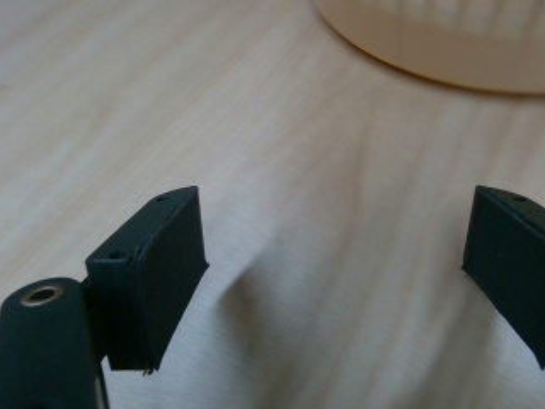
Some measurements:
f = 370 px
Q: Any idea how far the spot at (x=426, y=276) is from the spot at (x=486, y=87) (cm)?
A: approx 7.9 cm
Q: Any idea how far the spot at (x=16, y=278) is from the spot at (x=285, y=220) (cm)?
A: approx 9.7 cm
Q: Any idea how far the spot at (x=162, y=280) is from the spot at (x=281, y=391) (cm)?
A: approx 4.8 cm
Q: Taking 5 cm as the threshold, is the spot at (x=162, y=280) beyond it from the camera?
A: yep
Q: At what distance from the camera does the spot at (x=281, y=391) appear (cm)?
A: It's 9.9 cm away.
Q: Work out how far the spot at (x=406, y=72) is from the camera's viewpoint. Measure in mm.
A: The depth is 148 mm.
